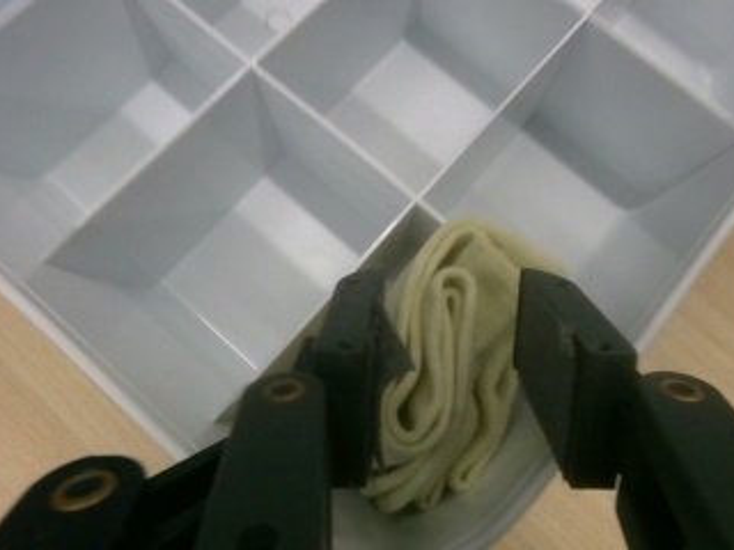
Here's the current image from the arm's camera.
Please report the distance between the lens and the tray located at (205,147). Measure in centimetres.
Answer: approximately 15.5 cm
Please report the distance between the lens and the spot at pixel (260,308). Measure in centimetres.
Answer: approximately 18.4 cm
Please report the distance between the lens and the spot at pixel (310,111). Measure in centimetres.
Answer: approximately 14.0 cm
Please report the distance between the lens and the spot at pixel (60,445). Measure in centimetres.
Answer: approximately 17.9 cm
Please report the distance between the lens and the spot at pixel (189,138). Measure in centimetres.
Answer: approximately 14.5 cm
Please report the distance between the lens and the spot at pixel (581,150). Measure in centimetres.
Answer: approximately 19.1 cm
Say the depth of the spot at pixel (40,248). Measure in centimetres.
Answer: approximately 14.2 cm
